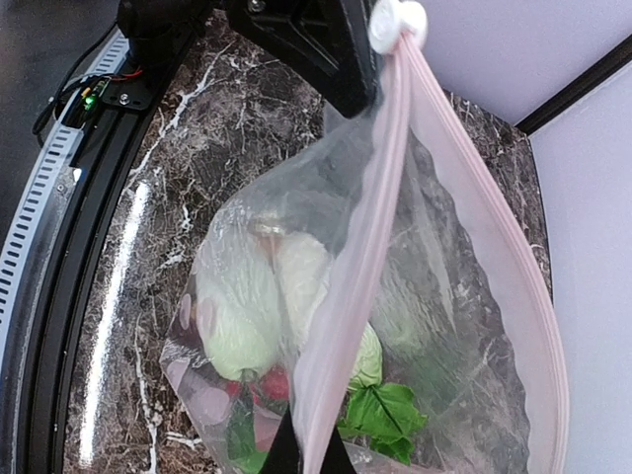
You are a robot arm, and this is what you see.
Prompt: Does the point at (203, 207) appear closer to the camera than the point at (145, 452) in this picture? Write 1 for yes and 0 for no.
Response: 0

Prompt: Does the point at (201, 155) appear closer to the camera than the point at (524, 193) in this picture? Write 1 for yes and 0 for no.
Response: 1

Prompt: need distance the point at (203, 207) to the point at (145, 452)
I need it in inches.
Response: Measured point to point, the point at (203, 207) and the point at (145, 452) are 10.9 in apart.

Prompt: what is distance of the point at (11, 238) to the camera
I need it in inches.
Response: In camera coordinates, the point at (11, 238) has a depth of 11.1 in.

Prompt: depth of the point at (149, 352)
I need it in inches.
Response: Measured from the camera, the point at (149, 352) is 12.0 in away.

